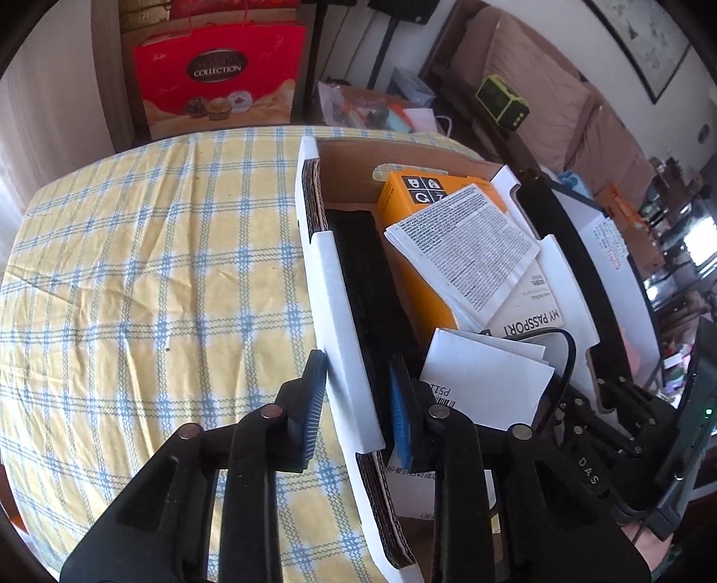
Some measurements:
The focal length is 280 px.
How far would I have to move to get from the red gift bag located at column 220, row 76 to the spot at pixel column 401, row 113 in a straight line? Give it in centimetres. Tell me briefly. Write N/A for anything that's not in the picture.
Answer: About 45.4 cm, straight-line.
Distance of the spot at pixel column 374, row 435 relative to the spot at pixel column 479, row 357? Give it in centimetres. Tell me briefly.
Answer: Somewhere around 6.2 cm.
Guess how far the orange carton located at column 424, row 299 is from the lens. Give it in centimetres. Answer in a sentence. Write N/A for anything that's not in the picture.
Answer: The camera is 15.6 cm from the orange carton located at column 424, row 299.
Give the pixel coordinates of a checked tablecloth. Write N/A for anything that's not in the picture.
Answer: column 157, row 269
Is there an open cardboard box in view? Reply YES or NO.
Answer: YES
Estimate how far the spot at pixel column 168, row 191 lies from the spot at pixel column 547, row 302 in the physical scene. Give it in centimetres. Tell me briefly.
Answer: About 30.4 cm apart.
